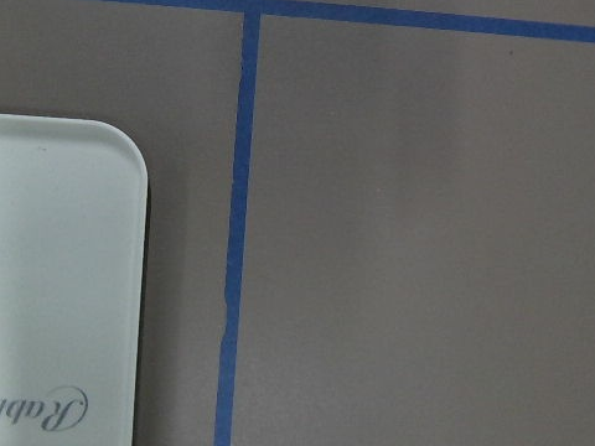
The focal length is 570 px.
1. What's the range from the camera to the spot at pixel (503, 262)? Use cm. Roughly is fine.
36 cm
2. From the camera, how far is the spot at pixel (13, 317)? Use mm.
343 mm
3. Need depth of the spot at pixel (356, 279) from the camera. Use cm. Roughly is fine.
36 cm
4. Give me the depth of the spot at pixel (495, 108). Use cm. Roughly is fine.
36 cm
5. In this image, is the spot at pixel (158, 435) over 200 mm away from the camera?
yes
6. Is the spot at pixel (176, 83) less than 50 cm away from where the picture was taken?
yes
